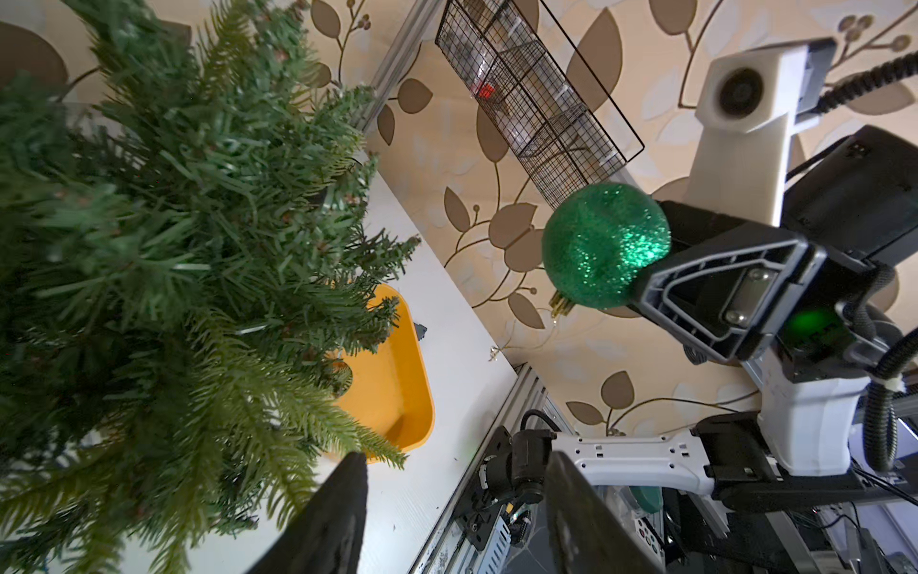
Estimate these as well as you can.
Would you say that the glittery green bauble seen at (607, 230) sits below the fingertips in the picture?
no

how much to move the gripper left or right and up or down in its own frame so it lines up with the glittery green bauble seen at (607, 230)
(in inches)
2.6 inches to the right and 1.8 inches up

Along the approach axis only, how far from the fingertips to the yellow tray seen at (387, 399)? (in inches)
around 12.4 inches

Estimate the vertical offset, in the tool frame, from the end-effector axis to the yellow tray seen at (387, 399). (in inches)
11.4 inches down

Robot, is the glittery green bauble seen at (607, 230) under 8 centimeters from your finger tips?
no

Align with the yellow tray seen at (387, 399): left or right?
left

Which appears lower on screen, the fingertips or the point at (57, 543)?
the point at (57, 543)

